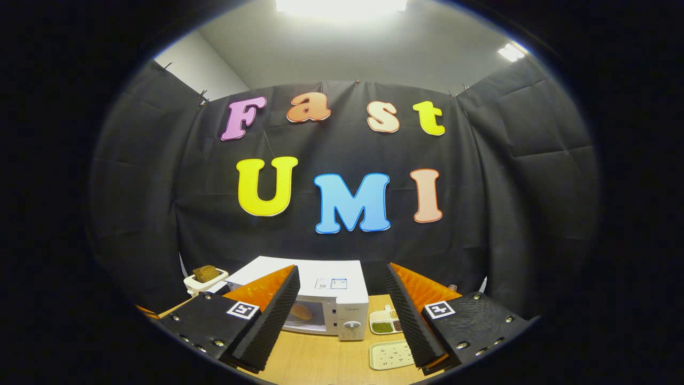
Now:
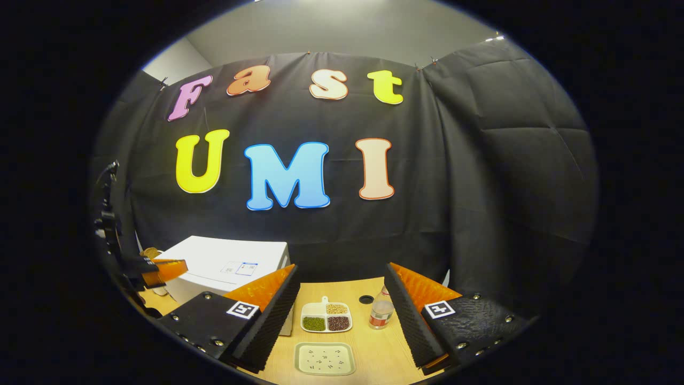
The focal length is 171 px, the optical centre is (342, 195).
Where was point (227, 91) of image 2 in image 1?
[287, 117]
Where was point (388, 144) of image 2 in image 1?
[436, 174]
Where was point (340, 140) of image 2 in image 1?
[397, 170]
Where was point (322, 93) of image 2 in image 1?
[379, 126]
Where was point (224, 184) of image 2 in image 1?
[291, 209]
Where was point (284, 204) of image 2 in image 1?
[350, 228]
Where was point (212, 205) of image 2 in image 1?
[278, 227]
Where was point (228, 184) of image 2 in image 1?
[296, 209]
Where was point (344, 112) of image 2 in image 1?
[399, 143]
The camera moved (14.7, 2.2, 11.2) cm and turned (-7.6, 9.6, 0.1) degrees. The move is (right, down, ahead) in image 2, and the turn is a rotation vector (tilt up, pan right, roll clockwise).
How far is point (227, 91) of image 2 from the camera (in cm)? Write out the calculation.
In image 1: (287, 117)
Lens distortion: too large to triangulate
Depth ≈ 53.9 cm
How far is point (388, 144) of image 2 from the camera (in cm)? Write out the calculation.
In image 1: (436, 174)
Lens distortion: too large to triangulate
Depth ≈ 72.3 cm
